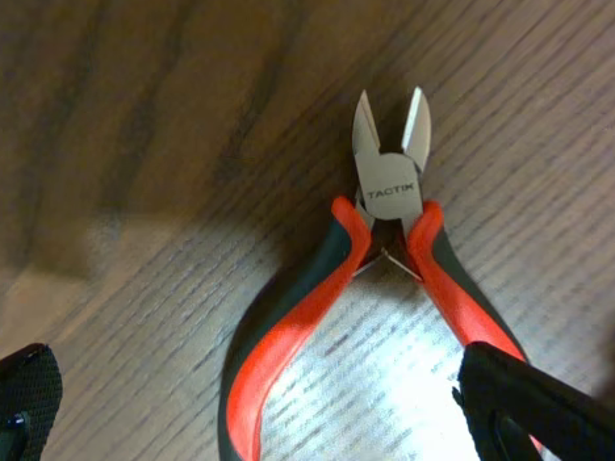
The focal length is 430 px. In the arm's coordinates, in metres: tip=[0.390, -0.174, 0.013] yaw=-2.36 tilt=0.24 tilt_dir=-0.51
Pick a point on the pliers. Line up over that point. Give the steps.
Pliers: at (291, 305)
Where the gripper would land: (253, 354)
Error right in the image ≈ 0.009 m
Error up in the image ≈ 0.013 m
Image right, in the arm's axes = (cos(yaw), sin(yaw)) = (cos(-2.36), sin(-2.36)) = (-0.710, -0.704)
Image up, in the arm's axes = (-sin(yaw), cos(yaw)) = (0.704, -0.710)
Move = error right · image right + error up · image up = 0.009 · (-0.710, -0.704) + 0.013 · (0.704, -0.710) = (0.003, -0.016) m
New position = tip + move = (0.390, -0.174) + (0.003, -0.016) = (0.393, -0.190) m
Distance to move = √(0.003² + (-0.016)²) = 0.016 m
Lined up already (within 0.02 m)? 0.016 < 0.02, so yes
